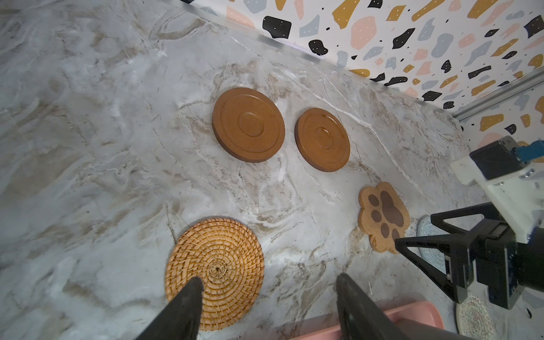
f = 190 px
Looking at this frame, how far are the fingertips from the rattan coaster seen at (218,252)?
Answer:
13.6 centimeters
In this image, how far are the gripper's fingertips from the wooden disc seen at (248,124)?
Answer:
22.0 centimeters
how far sideways is the pink tray seen at (422,312) from the tool tip
Answer:
24.9 centimeters right
How far forward must the end effector still travel before its fingertips draw level with the pink tray seen at (422,312)?
Answer:
12.0 centimeters
